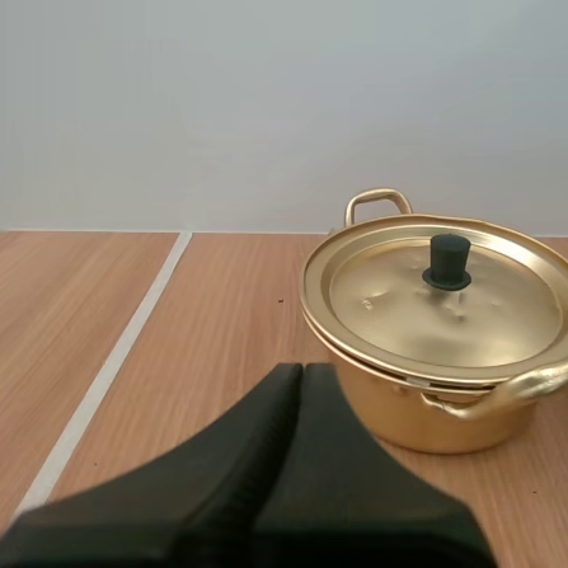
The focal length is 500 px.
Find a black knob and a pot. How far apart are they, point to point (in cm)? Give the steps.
Black knob: at (446, 275), depth ≈ 27.7 cm
Pot: at (453, 320), depth ≈ 25.8 cm
Offset across the image ≈ 2.3 cm
Depth offset = 27.7 - 25.8 = 1.9 cm
Total distance = √(offset across the image² + depth offset²) = √(2.3² + 1.9²) = 3.0 cm
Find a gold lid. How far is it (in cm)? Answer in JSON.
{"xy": [525, 314], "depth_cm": 26.6}
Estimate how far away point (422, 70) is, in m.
0.420
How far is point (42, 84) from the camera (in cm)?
42.3
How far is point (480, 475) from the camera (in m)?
0.263
